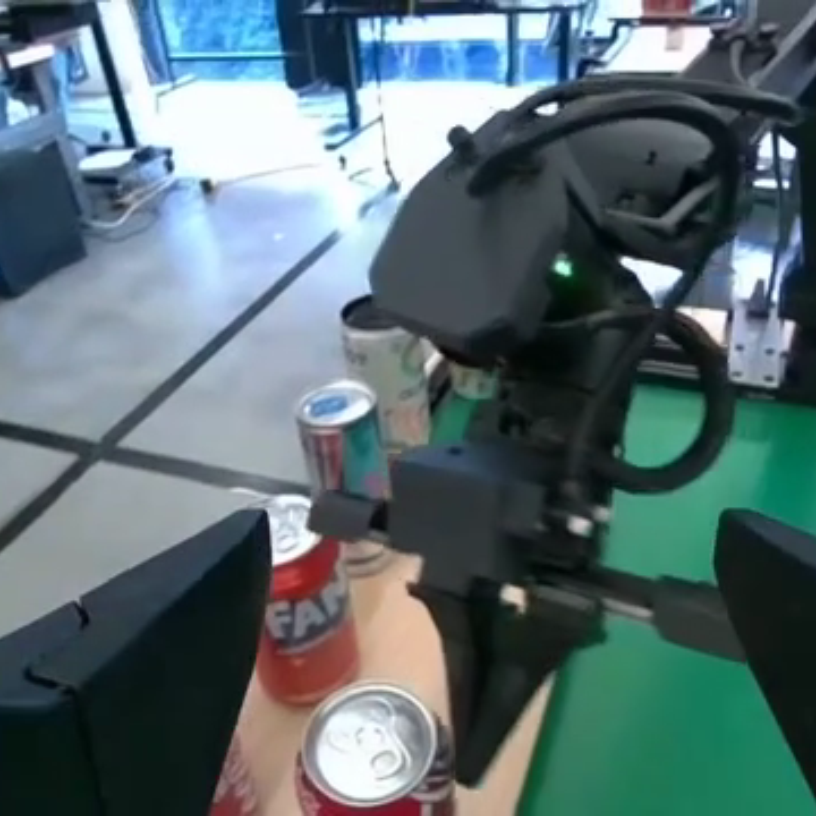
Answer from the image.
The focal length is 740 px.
**With one ping from a sonar on the camera, would it pick up the echo off the slim can at (386, 350) after the one off the red cola can at (377, 755)?**
yes

**To stretch a string straight from the camera to one object, which needs the longer string, the slim can at (386, 350) or the red cola can at (377, 755)?**
the slim can

**Cutting away the image from the bottom up, is the red cola can at (377, 755) gone before the slim can at (386, 350)?**
yes

**To drag a selection box from the center of the slim can at (386, 350) to the center of the red cola can at (377, 755) in top-origin pixel coordinates, would the y displacement be negative or positive?**
positive

